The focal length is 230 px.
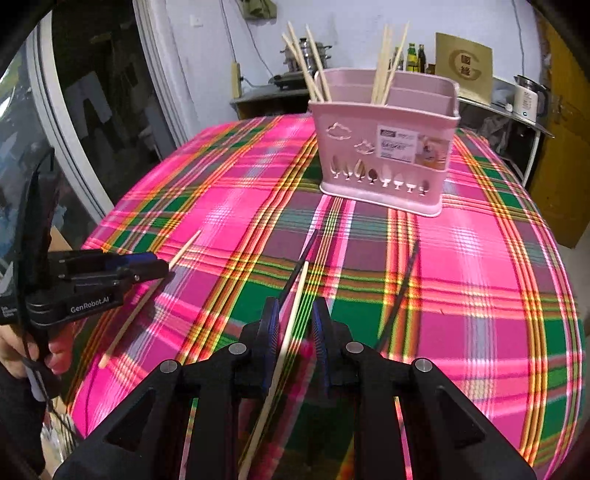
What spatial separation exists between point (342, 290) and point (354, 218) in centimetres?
8.4

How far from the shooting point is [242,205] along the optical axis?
0.880ft

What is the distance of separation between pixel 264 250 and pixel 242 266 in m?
0.026

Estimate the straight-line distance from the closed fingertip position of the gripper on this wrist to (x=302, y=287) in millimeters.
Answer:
45

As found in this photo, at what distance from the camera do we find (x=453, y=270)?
16.0 centimetres

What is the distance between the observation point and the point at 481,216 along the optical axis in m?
0.193

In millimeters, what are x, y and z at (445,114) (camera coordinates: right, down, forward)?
(151, -132, 159)

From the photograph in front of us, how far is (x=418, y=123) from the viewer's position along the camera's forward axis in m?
0.150

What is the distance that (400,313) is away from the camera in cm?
14.8

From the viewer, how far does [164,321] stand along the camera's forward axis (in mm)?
175

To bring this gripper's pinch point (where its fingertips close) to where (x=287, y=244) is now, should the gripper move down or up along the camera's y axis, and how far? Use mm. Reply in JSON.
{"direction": "up", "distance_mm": 40}

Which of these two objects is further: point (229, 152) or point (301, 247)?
point (229, 152)

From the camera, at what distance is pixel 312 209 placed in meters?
0.240

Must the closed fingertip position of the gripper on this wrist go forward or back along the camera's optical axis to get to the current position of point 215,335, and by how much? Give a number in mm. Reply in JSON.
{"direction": "forward", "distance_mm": 31}

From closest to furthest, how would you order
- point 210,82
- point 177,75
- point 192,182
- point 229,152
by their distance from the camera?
1. point 192,182
2. point 229,152
3. point 177,75
4. point 210,82

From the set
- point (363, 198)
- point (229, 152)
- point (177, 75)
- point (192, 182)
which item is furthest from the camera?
point (177, 75)

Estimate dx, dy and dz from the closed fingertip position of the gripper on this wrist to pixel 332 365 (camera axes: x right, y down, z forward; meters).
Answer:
(0.013, 0.005, -0.057)

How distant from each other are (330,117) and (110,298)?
0.240 metres

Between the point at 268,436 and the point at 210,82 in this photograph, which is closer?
the point at 268,436

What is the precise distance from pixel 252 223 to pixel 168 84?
3.759ft

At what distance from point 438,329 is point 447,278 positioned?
0.155 feet

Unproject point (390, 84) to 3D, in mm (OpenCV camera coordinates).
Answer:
(96, -161, 166)

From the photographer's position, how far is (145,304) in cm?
19.1

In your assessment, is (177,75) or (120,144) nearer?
(177,75)

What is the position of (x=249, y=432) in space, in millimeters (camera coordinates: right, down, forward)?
(-28, 119, 108)

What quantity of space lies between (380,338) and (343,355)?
78 millimetres

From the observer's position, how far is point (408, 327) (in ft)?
0.456
